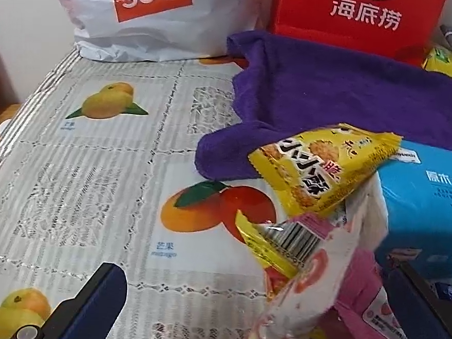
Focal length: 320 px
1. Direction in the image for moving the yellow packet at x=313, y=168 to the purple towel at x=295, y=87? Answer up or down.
up
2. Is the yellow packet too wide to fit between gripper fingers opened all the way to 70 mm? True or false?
False
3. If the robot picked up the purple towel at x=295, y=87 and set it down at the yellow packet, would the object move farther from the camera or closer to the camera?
closer
